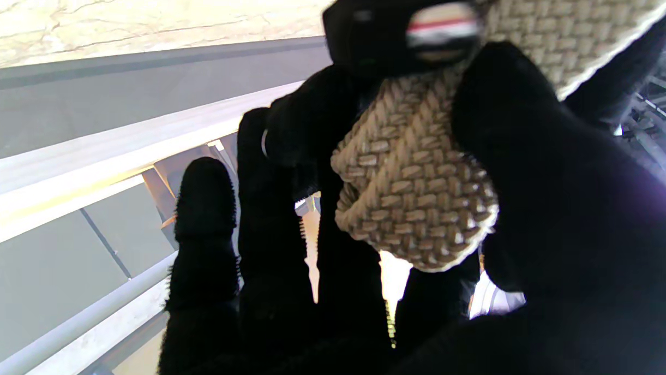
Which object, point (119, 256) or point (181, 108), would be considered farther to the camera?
point (181, 108)

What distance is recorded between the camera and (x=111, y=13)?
0.905ft

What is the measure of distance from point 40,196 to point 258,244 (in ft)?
1.038

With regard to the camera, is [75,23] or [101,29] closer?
[75,23]

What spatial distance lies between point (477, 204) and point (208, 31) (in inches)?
17.42

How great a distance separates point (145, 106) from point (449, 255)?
40.6cm

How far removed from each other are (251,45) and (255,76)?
0.064 metres

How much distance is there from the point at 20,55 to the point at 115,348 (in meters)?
0.292

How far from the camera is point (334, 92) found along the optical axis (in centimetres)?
9.1

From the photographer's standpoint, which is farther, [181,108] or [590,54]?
[181,108]

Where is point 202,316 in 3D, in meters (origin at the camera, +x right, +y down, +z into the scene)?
(-0.041, 0.040, 0.094)

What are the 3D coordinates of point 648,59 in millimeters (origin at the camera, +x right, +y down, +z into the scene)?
(101, -41, 91)

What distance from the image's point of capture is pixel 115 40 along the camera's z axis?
32.6cm

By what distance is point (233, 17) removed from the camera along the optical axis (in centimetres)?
39.6

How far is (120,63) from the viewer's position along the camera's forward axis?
36.1 centimetres

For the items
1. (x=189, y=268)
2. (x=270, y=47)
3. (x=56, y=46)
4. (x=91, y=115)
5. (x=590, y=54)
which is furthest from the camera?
(x=270, y=47)

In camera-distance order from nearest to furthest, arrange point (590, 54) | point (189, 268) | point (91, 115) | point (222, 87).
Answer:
point (590, 54) < point (189, 268) < point (91, 115) < point (222, 87)

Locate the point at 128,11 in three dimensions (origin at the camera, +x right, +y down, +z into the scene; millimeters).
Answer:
(-198, -170, 285)

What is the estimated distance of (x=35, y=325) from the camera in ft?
0.830

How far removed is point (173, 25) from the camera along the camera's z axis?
0.350m

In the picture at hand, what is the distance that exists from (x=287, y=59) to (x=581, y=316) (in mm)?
610

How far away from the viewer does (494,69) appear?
0.071 metres

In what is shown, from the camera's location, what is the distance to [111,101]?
34.4cm
